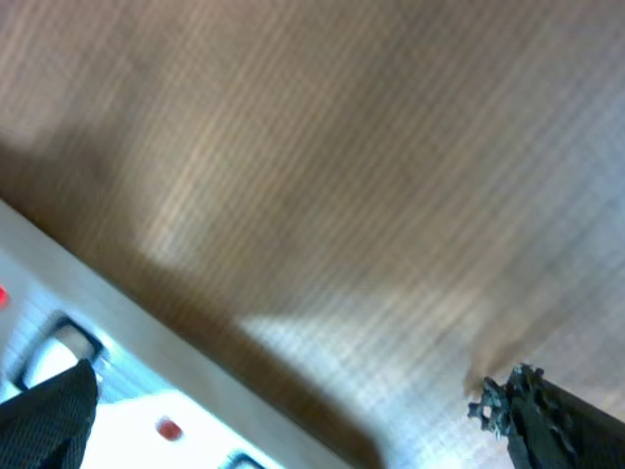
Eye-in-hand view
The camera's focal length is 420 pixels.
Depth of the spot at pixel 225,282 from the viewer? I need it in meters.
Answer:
approximately 0.11 meters
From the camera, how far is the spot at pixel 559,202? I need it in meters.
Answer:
approximately 0.09 meters
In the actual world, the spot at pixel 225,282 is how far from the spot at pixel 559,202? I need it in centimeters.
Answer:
approximately 8 centimeters
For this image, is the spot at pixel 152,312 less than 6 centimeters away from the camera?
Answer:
no
